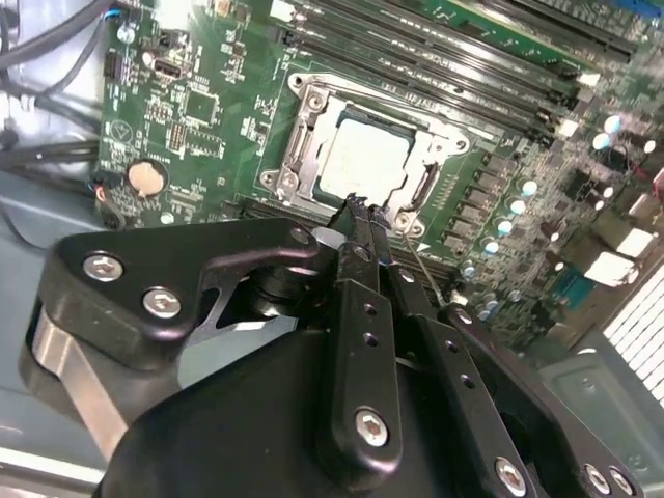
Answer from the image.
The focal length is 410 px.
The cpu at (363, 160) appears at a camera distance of 22.2 centimetres.
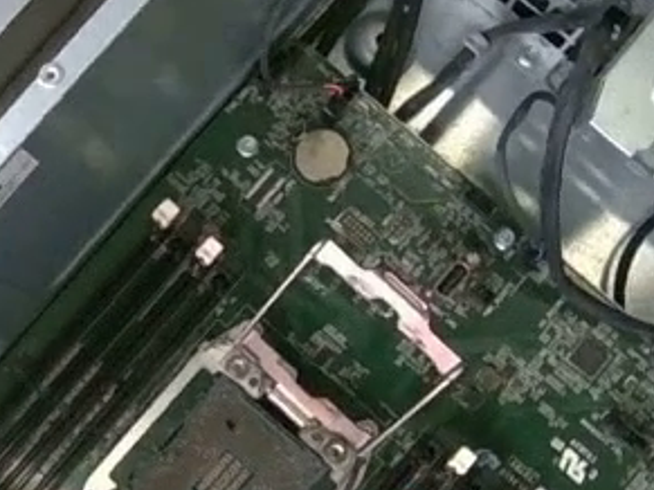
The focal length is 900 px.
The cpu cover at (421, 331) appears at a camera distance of 28.1 centimetres.
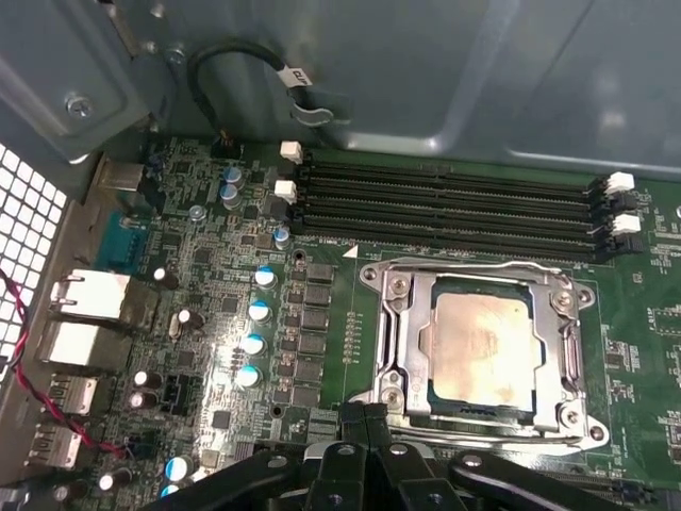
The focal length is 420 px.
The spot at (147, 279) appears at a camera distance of 18.4 centimetres.
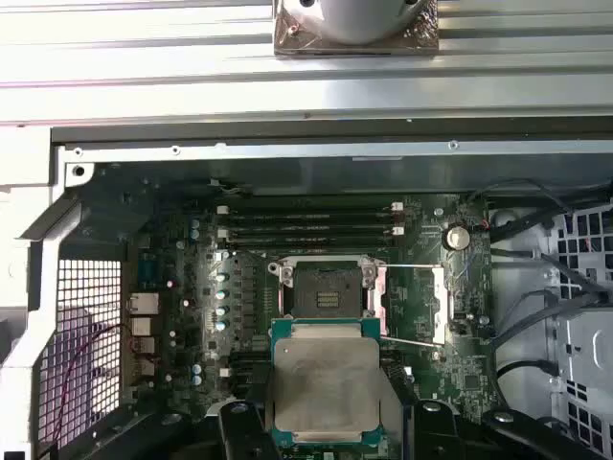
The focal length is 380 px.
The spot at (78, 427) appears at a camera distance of 23.8 centimetres.
